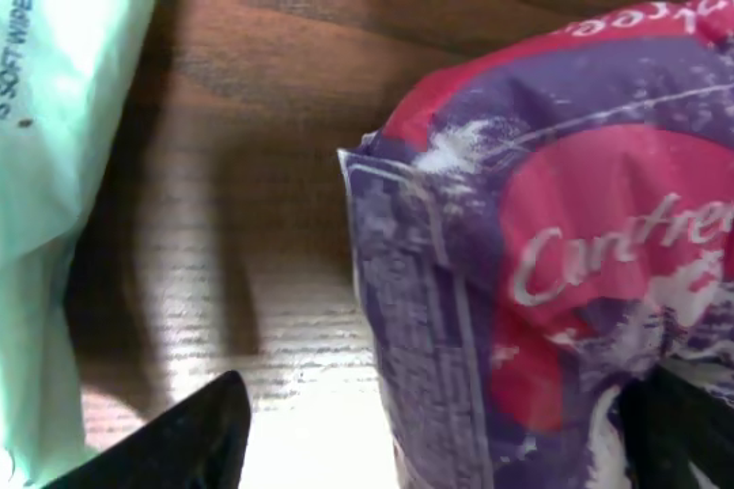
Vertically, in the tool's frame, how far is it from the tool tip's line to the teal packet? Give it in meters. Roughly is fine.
Nudge it 0.07 m up.
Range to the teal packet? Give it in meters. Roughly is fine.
It's roughly 0.07 m from the lens.
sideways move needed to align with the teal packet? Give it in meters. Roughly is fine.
Roughly 0.06 m left for the teal packet.
